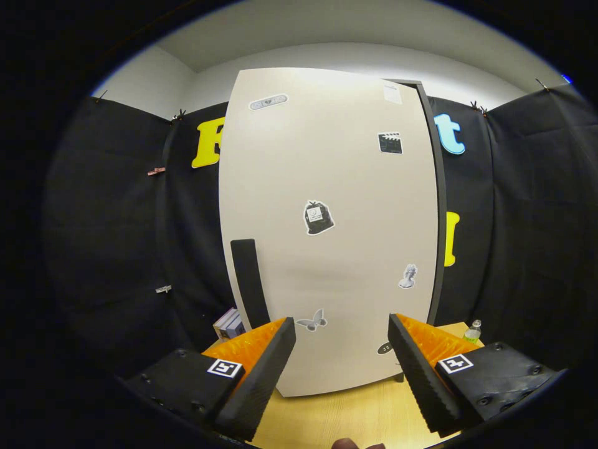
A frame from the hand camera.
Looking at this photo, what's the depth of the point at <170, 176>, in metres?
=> Roughly 0.940 m
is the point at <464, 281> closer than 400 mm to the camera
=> Nope
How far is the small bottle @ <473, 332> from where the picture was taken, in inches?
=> Roughly 15.1 in
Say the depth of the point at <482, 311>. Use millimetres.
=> Roughly 663 mm
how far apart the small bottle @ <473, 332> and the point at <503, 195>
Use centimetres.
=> Roughly 75.8 cm
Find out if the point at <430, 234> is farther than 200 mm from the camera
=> Yep
